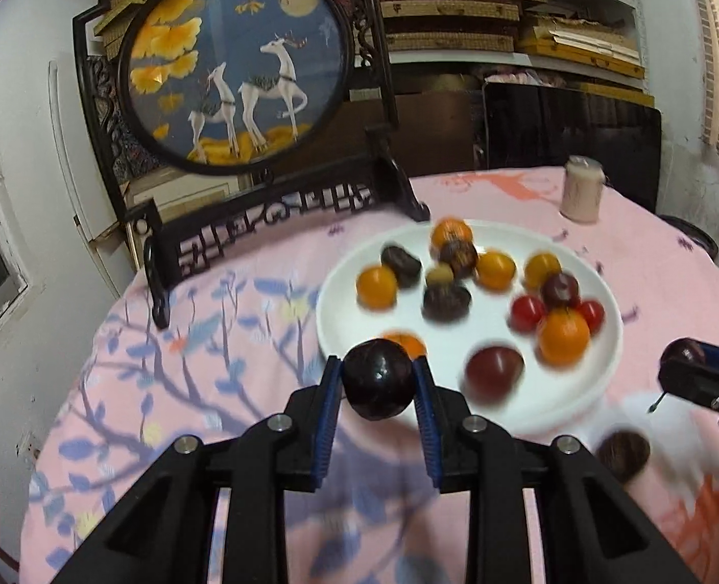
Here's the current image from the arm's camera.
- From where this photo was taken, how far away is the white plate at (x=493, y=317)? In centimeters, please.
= 25.4
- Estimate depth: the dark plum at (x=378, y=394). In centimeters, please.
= 10.8
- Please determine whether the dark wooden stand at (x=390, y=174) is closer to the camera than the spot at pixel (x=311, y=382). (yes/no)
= No
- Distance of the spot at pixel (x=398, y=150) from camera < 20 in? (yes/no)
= No
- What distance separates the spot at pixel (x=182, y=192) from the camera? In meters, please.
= 1.054
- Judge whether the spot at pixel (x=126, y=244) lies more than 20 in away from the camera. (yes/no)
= Yes
